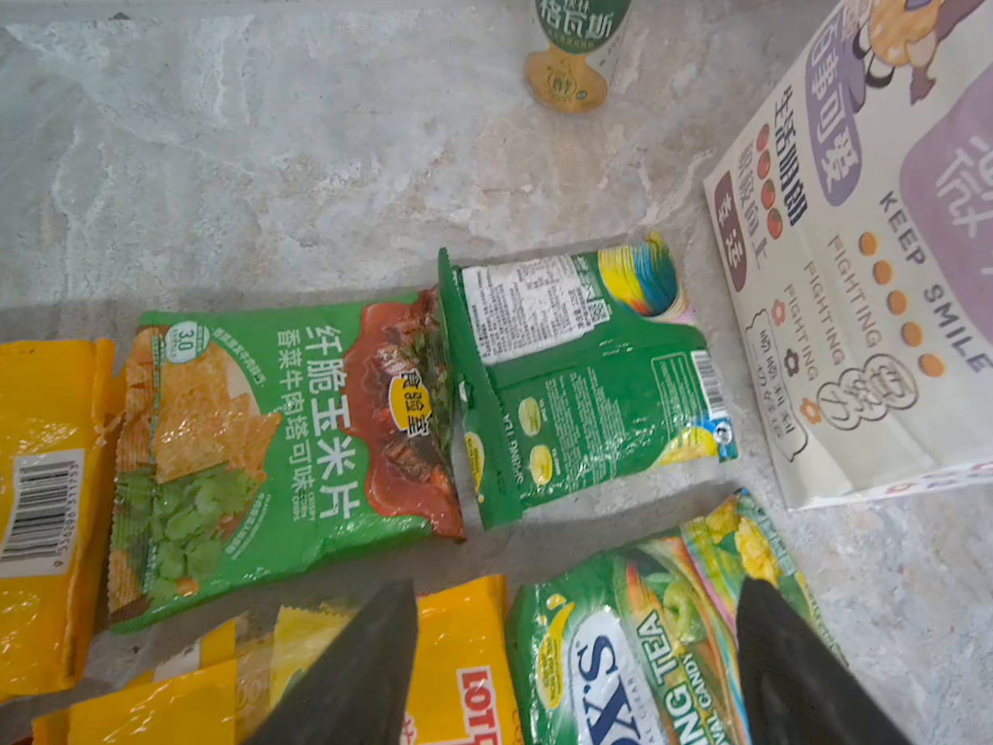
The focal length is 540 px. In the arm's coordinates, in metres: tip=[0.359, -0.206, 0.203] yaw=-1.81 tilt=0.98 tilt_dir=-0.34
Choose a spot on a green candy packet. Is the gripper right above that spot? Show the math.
Green candy packet: at (626, 670)
Spot straight below the gripper: (512, 615)
Error right in the picture ≈ 0.048 m
Error up in the picture ≈ -0.019 m
Picture right, in the arm's axes = (cos(yaw), sin(yaw)) = (cos(-1.81), sin(-1.81)) = (-0.237, -0.972)
Picture up, in the arm's axes = (-sin(yaw), cos(yaw)) = (0.972, -0.237)
Move = error right * picture right + error up * picture up = 0.048 * (-0.237, -0.972) + (-0.019) * (0.972, -0.237) = (-0.030, -0.042) m
New position = tip + move = (0.359, -0.206) + (-0.030, -0.042) = (0.329, -0.248) m
Length of the move = sqrt((-0.030)^2 + (-0.042)^2) = 0.052 m
Lined up (within 0.02 m)? 0.052 >= 0.02, so no
